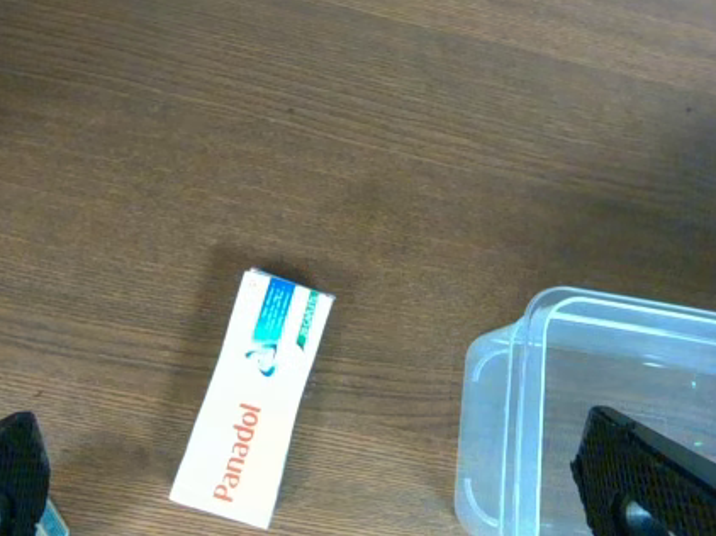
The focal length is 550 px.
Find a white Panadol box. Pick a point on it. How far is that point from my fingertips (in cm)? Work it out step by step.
Where the fingertips would meet: at (312, 440), depth: about 9.5 cm
White Panadol box: at (253, 397), depth: about 28.1 cm
Forward = object depth - fingertip depth = 28.1 - 9.5 = 18.6 cm
Right of the fingertips: about -3.2 cm
Down from the fingertips: about 4.4 cm
Distance = sqrt(forward^2 + right^2 + down^2) = sqrt(18.6^2 + (-3.2)^2 + 4.4^2) = 19.4 cm
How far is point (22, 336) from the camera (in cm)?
30.2
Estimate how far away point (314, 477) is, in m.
0.303
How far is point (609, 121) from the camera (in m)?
0.398
